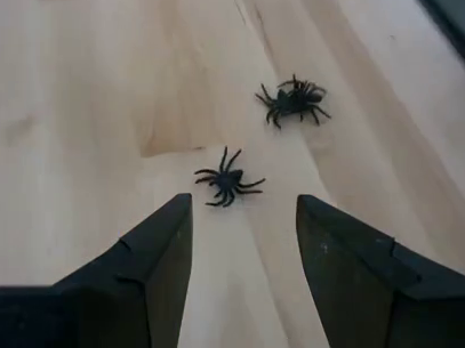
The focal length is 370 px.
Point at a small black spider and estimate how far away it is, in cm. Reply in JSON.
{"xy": [296, 102], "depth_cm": 21.6}
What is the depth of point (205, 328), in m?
0.154
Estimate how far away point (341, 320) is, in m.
0.078
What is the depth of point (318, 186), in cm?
19.3
